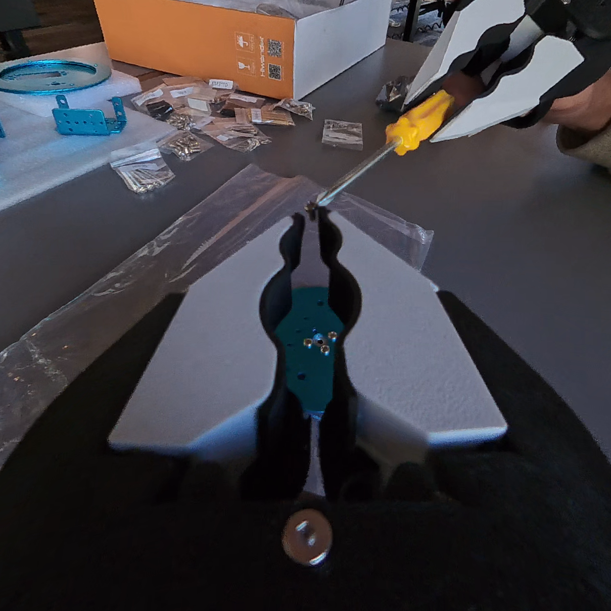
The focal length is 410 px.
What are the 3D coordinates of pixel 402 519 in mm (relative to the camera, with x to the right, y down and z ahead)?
(12, 26, 55)

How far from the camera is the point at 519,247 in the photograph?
0.290m

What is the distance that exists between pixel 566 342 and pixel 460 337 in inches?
7.56

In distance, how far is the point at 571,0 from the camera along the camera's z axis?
21.0 centimetres

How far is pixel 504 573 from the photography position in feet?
0.165

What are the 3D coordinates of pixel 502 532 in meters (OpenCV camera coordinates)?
(0.024, 0.027, 0.054)

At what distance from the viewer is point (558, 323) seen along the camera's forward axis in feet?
0.799

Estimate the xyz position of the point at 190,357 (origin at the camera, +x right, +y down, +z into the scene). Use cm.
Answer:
(-2.2, 0.9, 8.1)

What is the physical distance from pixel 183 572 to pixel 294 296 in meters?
0.193

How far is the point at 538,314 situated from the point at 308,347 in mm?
145

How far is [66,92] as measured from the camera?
1.267 ft

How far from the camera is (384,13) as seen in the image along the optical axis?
58.5 centimetres

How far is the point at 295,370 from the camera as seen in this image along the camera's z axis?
0.210 meters

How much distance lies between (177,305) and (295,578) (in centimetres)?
5.9

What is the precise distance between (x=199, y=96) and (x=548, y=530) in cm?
44.6

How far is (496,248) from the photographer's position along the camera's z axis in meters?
0.288

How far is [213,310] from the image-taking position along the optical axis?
92mm
